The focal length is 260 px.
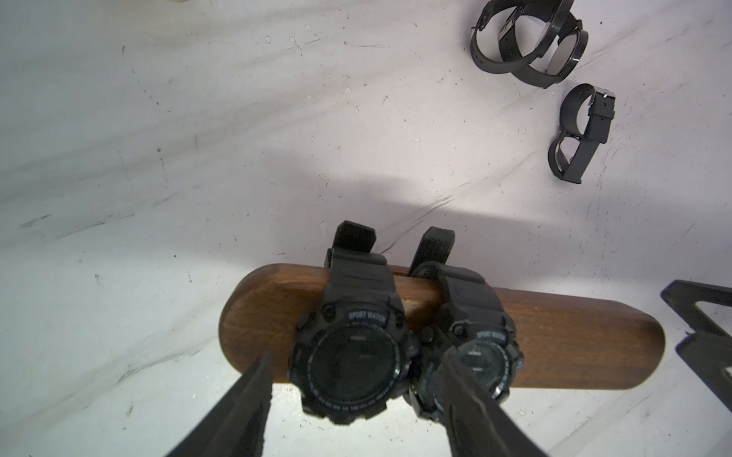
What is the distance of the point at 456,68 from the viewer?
23.2cm

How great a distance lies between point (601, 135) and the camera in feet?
0.743

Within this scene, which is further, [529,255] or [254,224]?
[529,255]

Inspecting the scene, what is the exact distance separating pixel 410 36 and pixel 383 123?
79 mm

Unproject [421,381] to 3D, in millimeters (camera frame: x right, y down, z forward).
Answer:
(26, 61, 107)

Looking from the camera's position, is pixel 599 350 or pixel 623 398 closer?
pixel 599 350

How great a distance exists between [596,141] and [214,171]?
1.061 ft

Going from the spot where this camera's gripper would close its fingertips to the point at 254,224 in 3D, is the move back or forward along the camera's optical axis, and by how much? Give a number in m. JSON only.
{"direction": "forward", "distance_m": 0.093}

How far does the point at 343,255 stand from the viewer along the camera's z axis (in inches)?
4.74

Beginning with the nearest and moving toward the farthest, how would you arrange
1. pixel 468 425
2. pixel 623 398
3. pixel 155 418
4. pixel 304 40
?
pixel 468 425
pixel 155 418
pixel 304 40
pixel 623 398

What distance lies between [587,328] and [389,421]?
15.1 cm

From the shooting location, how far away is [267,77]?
7.69 inches

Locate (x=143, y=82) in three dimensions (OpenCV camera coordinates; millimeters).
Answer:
(-149, -92, 177)

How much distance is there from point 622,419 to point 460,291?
0.986 ft

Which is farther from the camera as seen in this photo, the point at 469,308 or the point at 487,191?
the point at 487,191

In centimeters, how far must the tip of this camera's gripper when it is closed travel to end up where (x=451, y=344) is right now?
3.9

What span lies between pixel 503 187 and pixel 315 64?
0.630 ft

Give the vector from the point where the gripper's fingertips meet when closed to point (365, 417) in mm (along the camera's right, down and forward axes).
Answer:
(2, 24, 11)

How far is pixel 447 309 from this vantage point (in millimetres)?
112

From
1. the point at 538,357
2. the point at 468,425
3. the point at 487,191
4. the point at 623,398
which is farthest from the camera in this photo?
the point at 623,398

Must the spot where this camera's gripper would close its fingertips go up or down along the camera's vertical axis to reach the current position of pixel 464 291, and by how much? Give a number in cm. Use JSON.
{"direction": "up", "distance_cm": 2.2}

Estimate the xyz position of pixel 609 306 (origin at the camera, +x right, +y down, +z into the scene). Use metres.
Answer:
(0.149, 0.046, 0.154)

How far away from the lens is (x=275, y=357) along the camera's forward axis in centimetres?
11.3

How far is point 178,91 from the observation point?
18.1cm

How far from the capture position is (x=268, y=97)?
0.195m

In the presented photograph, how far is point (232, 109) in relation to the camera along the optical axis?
7.43 inches

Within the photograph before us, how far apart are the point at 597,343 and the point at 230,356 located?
0.196 m
